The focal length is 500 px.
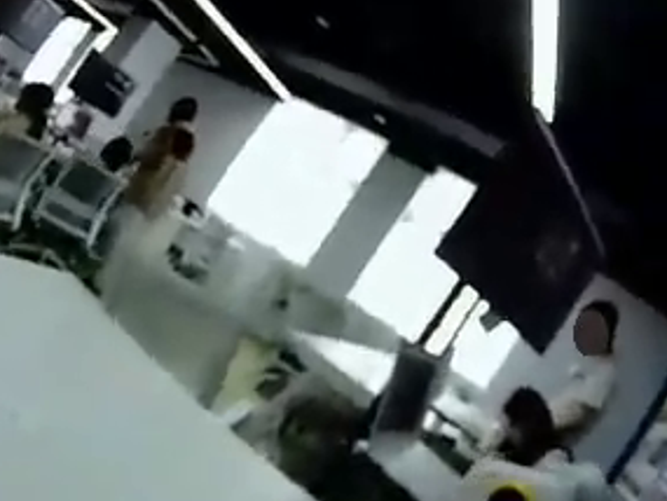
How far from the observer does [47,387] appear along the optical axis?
661 millimetres

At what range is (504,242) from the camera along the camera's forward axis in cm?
94.2

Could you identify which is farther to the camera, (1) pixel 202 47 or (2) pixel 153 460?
(1) pixel 202 47

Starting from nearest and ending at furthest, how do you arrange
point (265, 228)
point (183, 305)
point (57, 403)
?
1. point (57, 403)
2. point (183, 305)
3. point (265, 228)

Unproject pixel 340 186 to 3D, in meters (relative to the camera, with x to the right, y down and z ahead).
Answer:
(0.067, -0.689, 5.308)

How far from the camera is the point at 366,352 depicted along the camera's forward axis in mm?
3210

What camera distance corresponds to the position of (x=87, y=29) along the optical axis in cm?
579.0

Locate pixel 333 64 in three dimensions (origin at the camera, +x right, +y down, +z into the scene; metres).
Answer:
(-0.040, -1.774, 4.501)

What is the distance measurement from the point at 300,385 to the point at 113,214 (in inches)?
74.06

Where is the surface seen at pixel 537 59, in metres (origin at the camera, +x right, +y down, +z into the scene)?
(0.916, -0.925, 2.073)

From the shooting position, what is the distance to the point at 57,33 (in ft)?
18.892

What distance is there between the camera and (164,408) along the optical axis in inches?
33.62

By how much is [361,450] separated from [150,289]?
0.655 m

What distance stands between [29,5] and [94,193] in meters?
1.351

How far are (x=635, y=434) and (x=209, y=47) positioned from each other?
6.230m

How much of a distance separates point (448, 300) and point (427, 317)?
3.652 m

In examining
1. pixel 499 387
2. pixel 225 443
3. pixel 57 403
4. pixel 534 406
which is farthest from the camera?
pixel 499 387

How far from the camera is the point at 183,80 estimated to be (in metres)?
6.317

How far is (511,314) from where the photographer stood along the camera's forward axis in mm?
1054

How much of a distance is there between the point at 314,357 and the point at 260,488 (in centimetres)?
155.0

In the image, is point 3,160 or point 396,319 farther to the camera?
point 396,319

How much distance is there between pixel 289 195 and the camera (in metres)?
5.450

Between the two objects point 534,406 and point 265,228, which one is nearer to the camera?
point 534,406
